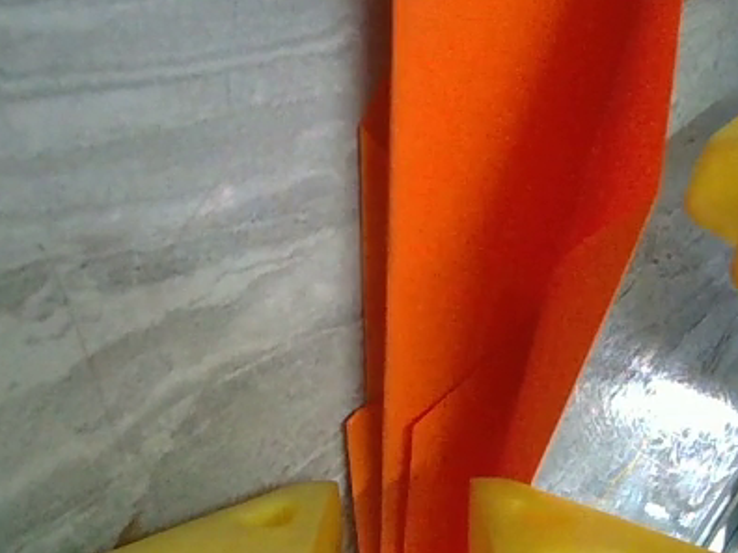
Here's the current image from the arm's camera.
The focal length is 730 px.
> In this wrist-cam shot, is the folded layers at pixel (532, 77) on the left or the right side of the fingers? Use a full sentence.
The side of the gripper that the folded layers at pixel (532, 77) is on is the right.
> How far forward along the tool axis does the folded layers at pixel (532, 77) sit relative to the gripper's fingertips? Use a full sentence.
Depth-wise, along the approach, the folded layers at pixel (532, 77) lies in front of the fingers by 0.034 meters.
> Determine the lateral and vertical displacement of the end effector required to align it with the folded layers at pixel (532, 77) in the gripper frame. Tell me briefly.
Move the gripper 0.018 meters right and 0.049 meters up.
